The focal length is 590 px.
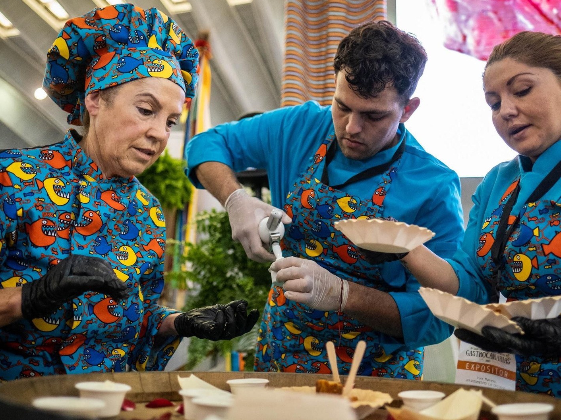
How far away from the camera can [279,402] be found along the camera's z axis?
0.68 meters

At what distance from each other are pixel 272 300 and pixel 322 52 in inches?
95.1

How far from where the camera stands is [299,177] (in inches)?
77.1

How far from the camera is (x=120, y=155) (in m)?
1.61

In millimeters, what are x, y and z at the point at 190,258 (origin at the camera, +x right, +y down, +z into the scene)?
(-685, 374, 4517)

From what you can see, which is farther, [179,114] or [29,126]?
[29,126]

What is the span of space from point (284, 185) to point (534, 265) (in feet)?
2.93

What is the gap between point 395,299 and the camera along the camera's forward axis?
1.71 m

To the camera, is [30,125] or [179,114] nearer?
[179,114]

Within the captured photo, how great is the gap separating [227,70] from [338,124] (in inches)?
252

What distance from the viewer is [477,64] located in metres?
3.67

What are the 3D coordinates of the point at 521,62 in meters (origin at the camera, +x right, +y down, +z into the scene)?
(0.65, -0.40, 1.56)

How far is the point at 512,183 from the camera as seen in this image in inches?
65.2

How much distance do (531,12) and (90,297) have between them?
343 centimetres

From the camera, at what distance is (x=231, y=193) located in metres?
1.94

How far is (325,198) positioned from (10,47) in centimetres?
821

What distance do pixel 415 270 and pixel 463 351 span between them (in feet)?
0.81

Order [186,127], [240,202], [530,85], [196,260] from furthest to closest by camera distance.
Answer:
[186,127]
[196,260]
[240,202]
[530,85]

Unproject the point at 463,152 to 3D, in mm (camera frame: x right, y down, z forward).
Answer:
(1149, -365, 3639)

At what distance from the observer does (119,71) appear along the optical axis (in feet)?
5.30

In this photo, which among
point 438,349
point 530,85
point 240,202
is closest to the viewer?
point 530,85

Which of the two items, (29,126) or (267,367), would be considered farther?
(29,126)

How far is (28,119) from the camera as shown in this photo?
25.4ft
